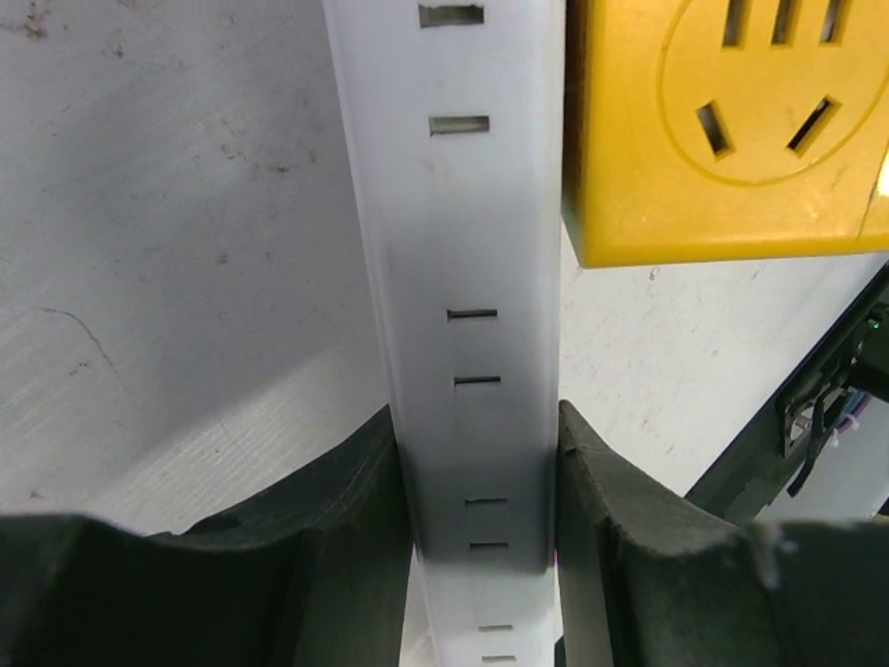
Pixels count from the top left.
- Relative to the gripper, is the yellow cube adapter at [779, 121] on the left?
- No.
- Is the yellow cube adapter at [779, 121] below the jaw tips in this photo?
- No.
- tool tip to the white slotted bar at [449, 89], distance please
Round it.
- 0.09 m.
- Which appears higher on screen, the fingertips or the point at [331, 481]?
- The fingertips.
